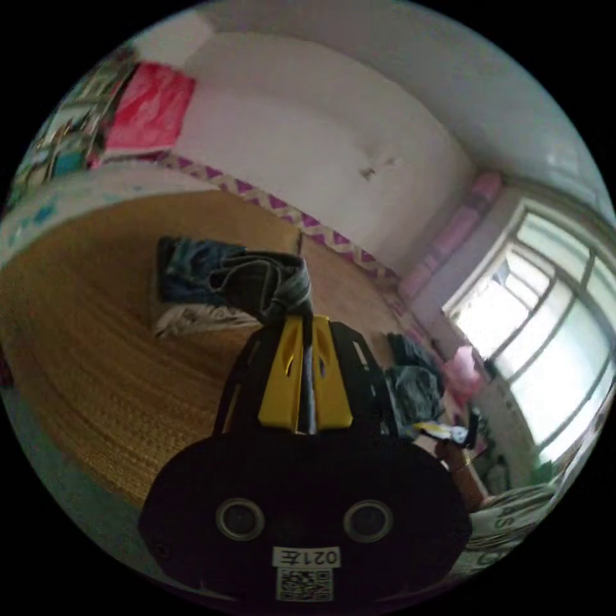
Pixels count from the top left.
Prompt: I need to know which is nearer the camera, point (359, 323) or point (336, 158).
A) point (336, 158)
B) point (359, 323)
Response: B

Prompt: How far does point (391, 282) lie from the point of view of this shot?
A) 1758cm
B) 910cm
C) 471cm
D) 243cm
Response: D

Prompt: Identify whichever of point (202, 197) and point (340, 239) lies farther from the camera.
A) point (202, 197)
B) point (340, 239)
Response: B

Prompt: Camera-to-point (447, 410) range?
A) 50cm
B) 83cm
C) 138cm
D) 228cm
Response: B

